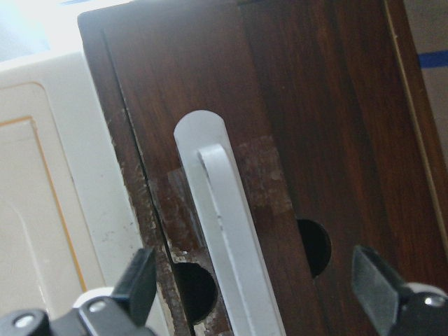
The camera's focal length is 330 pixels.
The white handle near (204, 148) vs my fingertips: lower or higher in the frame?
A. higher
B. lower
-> A
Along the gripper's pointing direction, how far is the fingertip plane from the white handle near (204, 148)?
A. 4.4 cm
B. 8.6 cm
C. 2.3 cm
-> C
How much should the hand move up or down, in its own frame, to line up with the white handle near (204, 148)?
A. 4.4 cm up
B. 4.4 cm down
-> A
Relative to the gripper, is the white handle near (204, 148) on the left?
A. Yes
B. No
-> A
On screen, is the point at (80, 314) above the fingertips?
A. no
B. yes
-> A
